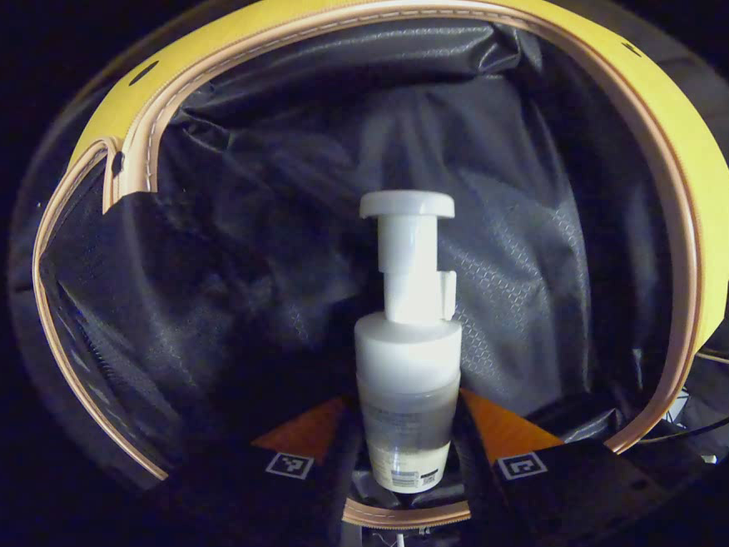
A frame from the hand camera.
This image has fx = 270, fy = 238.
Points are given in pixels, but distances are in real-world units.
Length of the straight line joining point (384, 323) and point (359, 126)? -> About 10.6 centimetres.
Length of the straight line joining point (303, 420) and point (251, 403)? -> About 4.9 centimetres.
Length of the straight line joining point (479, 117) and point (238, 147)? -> About 13.0 centimetres.
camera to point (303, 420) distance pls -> About 9.5 centimetres.
